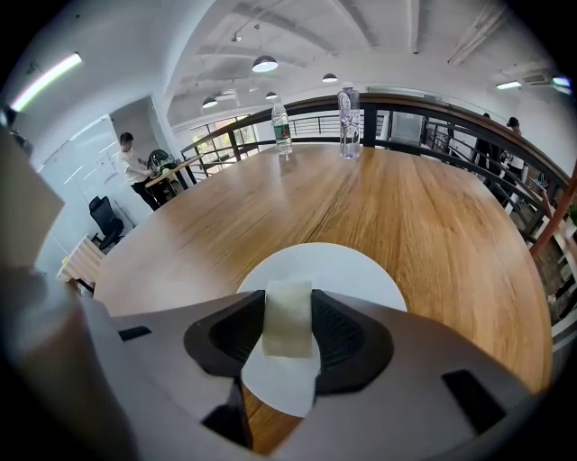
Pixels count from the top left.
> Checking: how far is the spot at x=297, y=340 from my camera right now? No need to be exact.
It's roughly 0.08 meters from the lens.
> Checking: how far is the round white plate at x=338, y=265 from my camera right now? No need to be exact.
It's roughly 0.12 meters from the lens.
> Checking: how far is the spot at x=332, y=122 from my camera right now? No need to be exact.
It's roughly 4.37 meters from the lens.
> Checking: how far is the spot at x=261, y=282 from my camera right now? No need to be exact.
It's roughly 0.12 meters from the lens.
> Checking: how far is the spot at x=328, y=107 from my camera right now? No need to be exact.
It's roughly 0.55 meters from the lens.
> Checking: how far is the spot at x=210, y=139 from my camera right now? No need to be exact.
It's roughly 1.36 meters from the lens.
